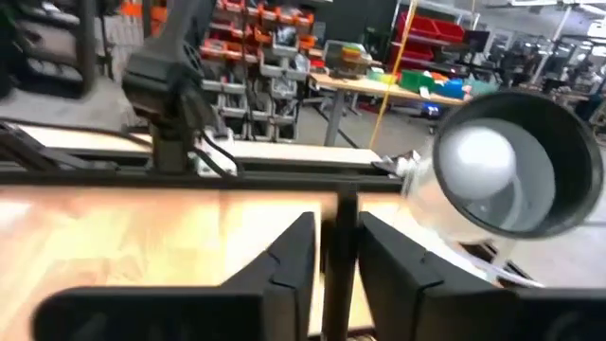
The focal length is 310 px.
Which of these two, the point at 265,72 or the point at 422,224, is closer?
the point at 422,224

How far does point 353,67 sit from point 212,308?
2595 mm

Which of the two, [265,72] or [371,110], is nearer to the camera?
[265,72]

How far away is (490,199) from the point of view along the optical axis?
222mm

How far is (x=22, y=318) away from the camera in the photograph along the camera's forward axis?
0.710ft

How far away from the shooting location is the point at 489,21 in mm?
4195

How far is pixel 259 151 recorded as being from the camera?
52.6 centimetres

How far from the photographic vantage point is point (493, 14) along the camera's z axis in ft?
13.706

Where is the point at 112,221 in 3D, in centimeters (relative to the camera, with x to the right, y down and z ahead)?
(-20.6, 5.3, 32.4)

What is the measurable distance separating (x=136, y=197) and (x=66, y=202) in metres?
0.071

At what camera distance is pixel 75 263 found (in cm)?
26.6

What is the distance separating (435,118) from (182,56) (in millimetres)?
4683

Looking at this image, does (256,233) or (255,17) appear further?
(255,17)

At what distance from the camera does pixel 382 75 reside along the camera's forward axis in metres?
2.409

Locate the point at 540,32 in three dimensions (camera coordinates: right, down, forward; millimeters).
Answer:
(3264, -1917, 4158)

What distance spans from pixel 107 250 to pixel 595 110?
6.238 meters

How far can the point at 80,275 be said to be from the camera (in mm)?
257
